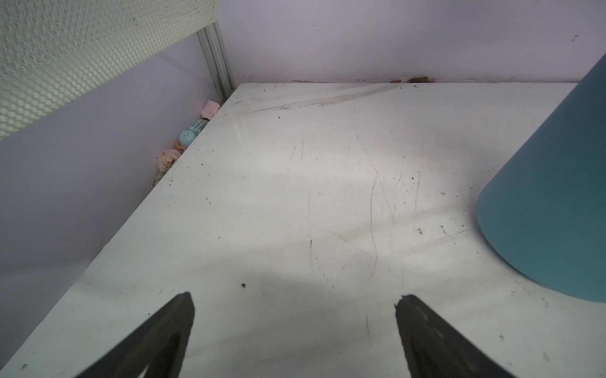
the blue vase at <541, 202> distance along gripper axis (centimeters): 4.3
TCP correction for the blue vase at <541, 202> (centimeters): right: 14.0, up: 2.5
